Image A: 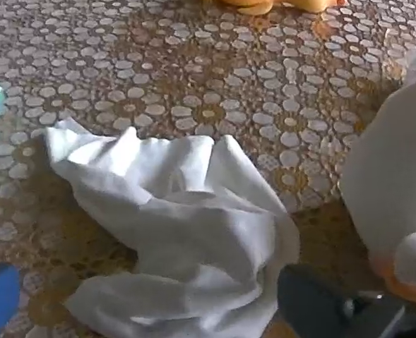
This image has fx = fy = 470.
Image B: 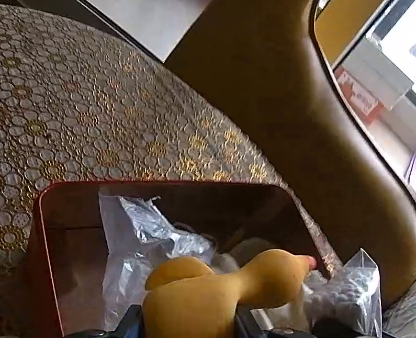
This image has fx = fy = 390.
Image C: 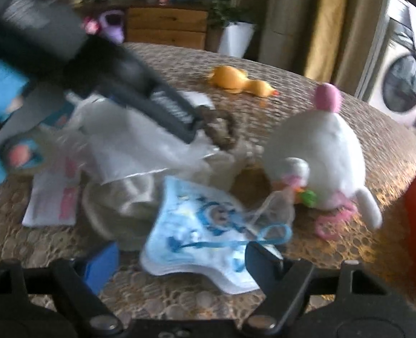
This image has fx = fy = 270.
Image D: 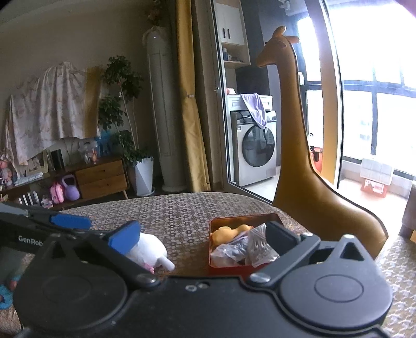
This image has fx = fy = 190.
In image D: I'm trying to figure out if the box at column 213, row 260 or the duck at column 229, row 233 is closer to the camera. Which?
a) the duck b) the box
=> b
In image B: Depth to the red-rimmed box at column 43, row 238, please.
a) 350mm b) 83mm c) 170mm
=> c
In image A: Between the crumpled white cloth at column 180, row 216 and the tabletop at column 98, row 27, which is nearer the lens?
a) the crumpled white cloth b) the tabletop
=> a
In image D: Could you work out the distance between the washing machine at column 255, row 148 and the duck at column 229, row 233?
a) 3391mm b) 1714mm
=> b
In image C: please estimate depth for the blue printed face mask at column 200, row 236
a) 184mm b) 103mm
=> a
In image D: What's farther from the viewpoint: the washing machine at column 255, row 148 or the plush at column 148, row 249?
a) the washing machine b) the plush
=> a
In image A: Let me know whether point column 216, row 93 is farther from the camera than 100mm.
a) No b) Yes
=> b
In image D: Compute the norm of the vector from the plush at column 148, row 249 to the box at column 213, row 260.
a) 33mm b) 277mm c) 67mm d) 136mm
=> d
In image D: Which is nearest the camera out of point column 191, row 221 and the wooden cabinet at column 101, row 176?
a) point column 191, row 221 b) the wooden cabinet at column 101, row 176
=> a
